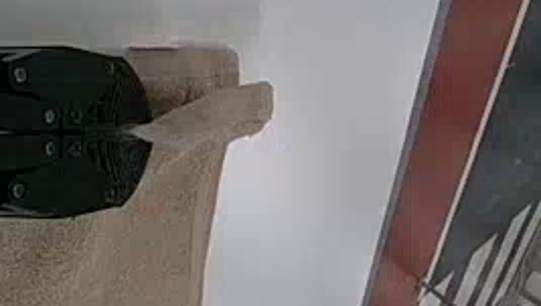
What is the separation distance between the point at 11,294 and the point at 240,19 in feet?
0.638

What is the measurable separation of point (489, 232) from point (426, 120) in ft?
8.192

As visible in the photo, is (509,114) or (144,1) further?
(509,114)

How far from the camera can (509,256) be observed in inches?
212.01

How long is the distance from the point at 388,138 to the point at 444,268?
3747 mm

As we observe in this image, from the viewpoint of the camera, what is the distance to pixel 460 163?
300.3cm

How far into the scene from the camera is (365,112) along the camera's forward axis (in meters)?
0.395

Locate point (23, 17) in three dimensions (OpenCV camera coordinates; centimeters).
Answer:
(-10.6, -5.9, 19.2)

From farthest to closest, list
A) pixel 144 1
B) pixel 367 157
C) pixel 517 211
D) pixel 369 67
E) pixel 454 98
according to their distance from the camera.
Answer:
pixel 517 211, pixel 454 98, pixel 367 157, pixel 369 67, pixel 144 1

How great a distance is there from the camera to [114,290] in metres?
0.274

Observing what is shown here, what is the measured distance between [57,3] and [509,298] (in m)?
7.884

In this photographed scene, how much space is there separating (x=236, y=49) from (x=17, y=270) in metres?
0.168

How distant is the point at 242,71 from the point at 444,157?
2762 mm

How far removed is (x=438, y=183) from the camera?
291.6 centimetres

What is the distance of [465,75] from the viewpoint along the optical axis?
244.9 centimetres

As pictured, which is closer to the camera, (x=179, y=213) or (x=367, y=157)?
(x=179, y=213)

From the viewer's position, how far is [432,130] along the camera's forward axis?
2.508 metres

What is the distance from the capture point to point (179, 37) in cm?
24.2

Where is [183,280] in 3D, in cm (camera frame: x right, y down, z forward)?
(-5.9, 8.8, 31.1)

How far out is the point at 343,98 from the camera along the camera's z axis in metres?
0.364

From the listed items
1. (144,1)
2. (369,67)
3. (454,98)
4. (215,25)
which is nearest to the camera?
(144,1)

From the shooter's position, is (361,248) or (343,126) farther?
(361,248)

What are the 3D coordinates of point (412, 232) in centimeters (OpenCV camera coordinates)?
(98.4, 54.5, 300.2)
